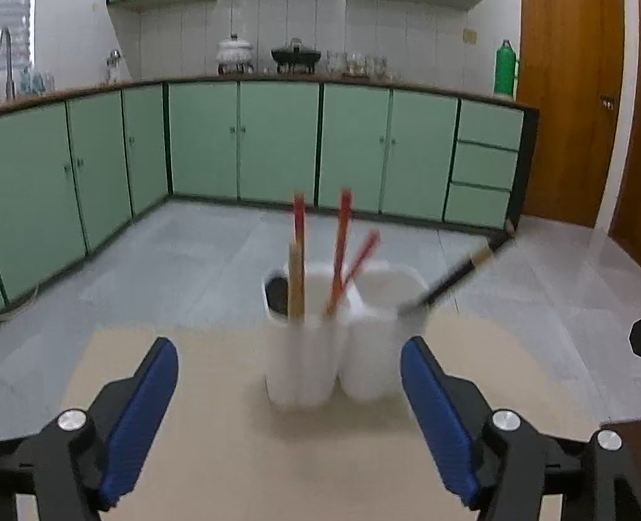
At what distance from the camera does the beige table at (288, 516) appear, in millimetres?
It's 256 mm away.

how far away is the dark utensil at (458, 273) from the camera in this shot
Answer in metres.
That's 0.306 m.

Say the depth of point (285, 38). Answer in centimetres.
The depth is 225.4 cm.

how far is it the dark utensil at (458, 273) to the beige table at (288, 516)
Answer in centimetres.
About 23.9 cm apart.

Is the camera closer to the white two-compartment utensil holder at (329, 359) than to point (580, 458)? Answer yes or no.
no

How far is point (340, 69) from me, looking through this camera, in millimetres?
It's roughly 1962 mm from the lens.

